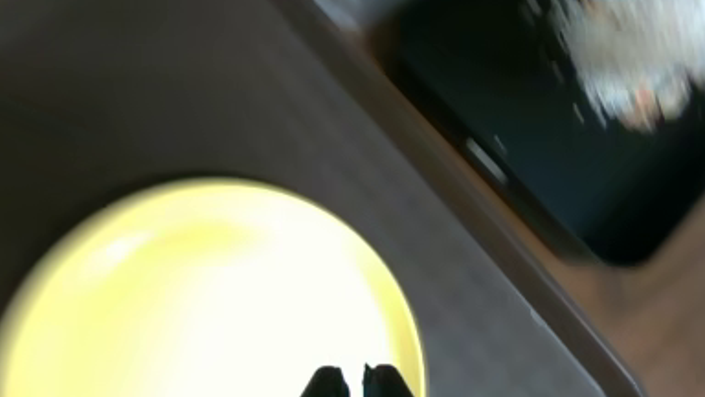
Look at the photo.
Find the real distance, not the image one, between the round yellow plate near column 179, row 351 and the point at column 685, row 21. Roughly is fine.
Best guess: 37 cm.

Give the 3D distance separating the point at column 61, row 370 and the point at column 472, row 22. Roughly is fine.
Close to 29 cm.

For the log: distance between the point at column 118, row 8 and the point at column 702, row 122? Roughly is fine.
Roughly 35 cm.

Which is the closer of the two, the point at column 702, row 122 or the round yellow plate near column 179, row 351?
I'd say the round yellow plate near column 179, row 351.

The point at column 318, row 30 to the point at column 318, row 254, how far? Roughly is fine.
The distance is about 13 cm.

